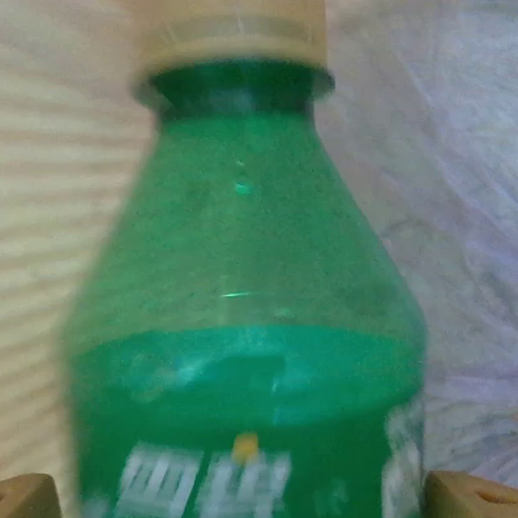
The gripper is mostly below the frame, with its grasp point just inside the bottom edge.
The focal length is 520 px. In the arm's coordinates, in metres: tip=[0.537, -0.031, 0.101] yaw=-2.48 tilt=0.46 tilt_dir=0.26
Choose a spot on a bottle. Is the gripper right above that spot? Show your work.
Bottle: at (243, 345)
Where the gripper would land: (240, 499)
Error right in the image ≈ 0.006 m
Error up in the image ≈ 0.036 m
Image right, in the arm's axes = (cos(yaw), sin(yaw)) = (cos(-2.48), sin(-2.48)) = (-0.789, -0.614)
Image up, in the arm's axes = (-sin(yaw), cos(yaw)) = (0.614, -0.789)
Move = error right * image right + error up * image up = 0.006 * (-0.789, -0.614) + 0.036 * (0.614, -0.789) = (0.017, -0.032) m
New position = tip + move = (0.537, -0.031) + (0.017, -0.032) = (0.554, -0.063) m
Distance to move = sqrt(0.017^2 + (-0.032)^2) = 0.036 m
Lined up (within 0.02 m)? 0.036 >= 0.02, so no
